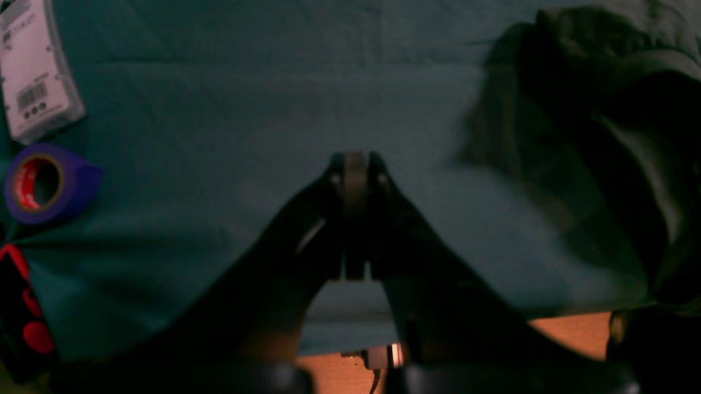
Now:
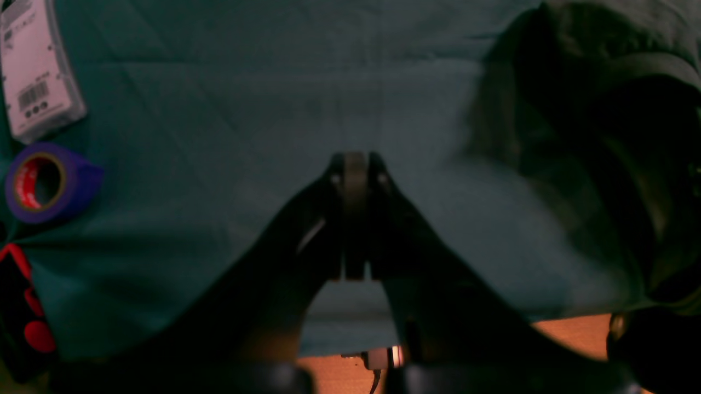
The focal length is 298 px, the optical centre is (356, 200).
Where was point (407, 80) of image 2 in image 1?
[406, 82]
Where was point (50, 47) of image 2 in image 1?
[49, 48]
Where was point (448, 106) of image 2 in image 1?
[447, 109]
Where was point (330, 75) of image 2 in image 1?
[330, 76]
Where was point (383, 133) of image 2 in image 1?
[382, 135]
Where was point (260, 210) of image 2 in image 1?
[259, 211]
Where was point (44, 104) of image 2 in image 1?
[42, 105]
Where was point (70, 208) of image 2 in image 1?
[69, 209]
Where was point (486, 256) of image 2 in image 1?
[484, 258]
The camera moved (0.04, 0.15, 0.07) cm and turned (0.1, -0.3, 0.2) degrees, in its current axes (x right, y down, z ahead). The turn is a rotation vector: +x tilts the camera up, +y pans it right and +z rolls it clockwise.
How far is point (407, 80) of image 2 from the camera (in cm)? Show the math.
Same point in image 1: (406, 82)
Lens distortion: small
With the camera's turn undone = (406, 82) rotated by (-0.1, 0.3, -0.2) degrees = (407, 82)
Disparity in y = 82 - 80 = 2 px, too small to triangulate
Depth by eye ≈ 20.7 cm
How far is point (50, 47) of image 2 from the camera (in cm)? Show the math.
Same point in image 1: (49, 48)
Lens distortion: too large to triangulate
Depth by eye ≈ 19.1 cm
